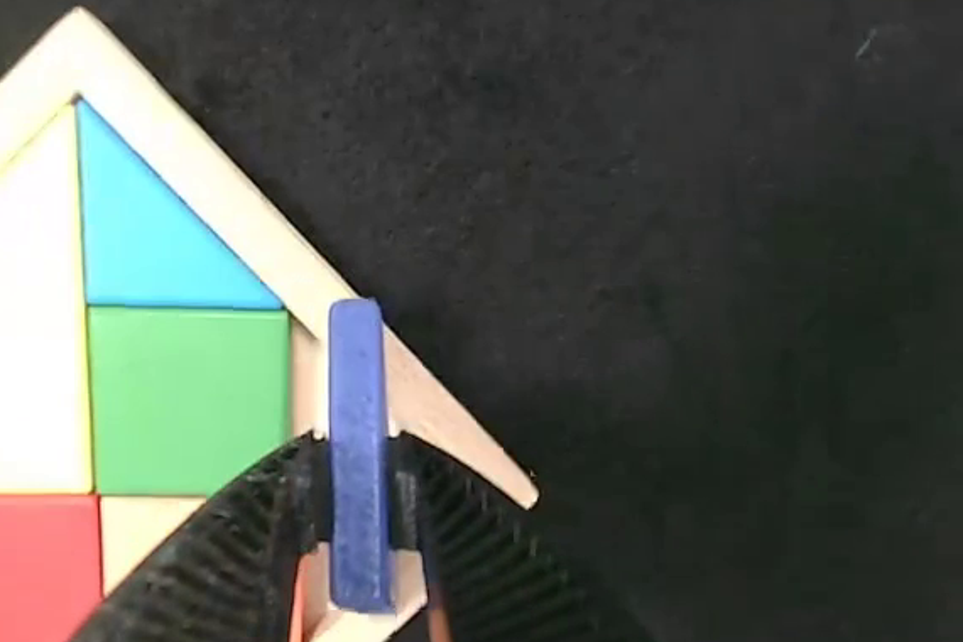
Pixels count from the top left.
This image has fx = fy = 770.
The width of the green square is 3.6 centimetres.
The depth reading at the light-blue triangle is 14.1 centimetres.
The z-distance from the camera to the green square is 14.4 centimetres.
